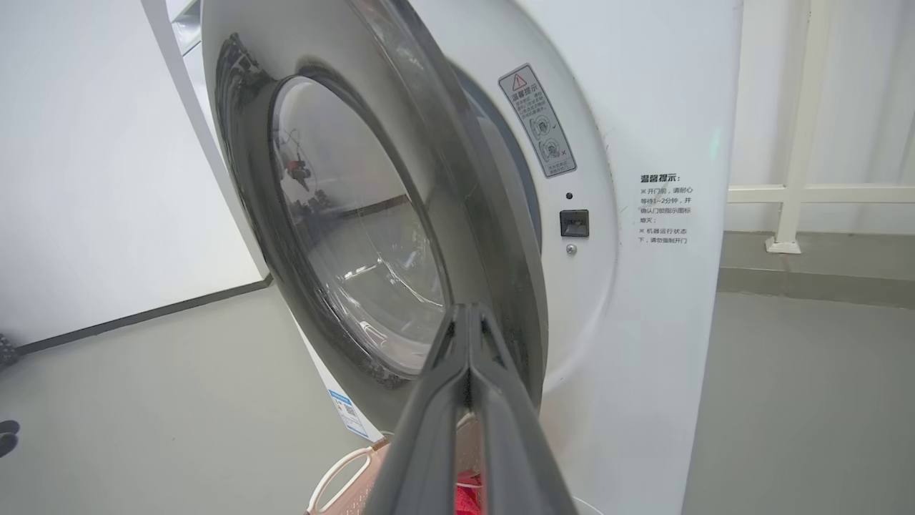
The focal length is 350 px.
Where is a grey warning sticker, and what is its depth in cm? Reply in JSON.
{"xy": [522, 88], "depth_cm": 25.4}
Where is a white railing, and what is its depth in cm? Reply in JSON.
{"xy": [792, 194], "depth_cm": 80.8}
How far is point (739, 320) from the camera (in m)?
0.779
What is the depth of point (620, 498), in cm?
35.9
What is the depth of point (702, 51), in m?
0.181
